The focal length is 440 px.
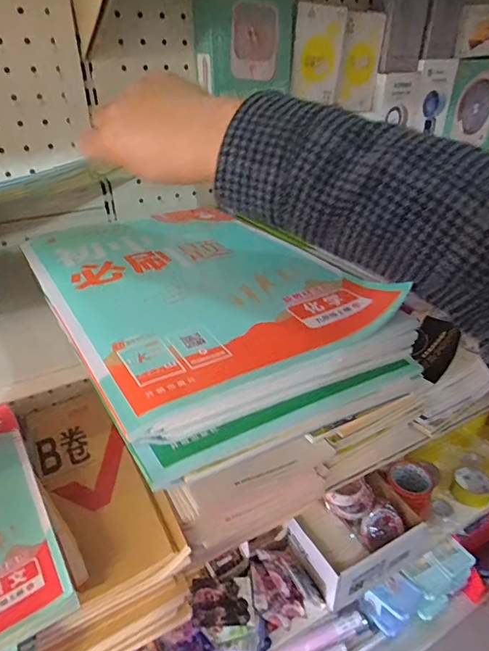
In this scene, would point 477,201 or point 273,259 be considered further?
point 273,259

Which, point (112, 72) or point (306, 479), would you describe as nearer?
point (112, 72)

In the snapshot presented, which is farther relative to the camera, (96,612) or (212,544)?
(212,544)

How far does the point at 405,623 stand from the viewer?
44.41 inches

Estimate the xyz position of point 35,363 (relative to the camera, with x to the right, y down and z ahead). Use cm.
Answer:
(-14.9, 2.7, 31.5)

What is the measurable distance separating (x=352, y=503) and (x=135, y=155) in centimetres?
76.7

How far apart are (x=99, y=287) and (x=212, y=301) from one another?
88 mm

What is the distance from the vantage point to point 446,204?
9.18 inches

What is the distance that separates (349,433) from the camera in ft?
1.87

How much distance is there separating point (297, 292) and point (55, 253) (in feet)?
0.70

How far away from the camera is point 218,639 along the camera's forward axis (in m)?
0.71

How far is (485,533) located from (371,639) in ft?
1.33

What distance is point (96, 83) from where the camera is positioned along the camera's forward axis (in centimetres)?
48.8

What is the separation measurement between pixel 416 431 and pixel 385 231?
49.1 centimetres

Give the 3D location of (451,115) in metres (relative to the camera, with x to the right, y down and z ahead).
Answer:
(0.326, -0.331, 0.694)

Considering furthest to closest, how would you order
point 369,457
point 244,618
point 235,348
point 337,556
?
1. point 337,556
2. point 244,618
3. point 369,457
4. point 235,348

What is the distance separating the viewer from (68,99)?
1.585 ft

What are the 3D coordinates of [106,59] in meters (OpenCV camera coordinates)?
(-0.151, -0.292, 0.483)

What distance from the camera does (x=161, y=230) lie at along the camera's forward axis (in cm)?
43.2

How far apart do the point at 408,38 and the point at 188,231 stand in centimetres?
44.4

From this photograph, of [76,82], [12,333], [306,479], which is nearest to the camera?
[12,333]

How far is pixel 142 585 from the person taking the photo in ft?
1.44

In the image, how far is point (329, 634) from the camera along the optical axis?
107.6 cm
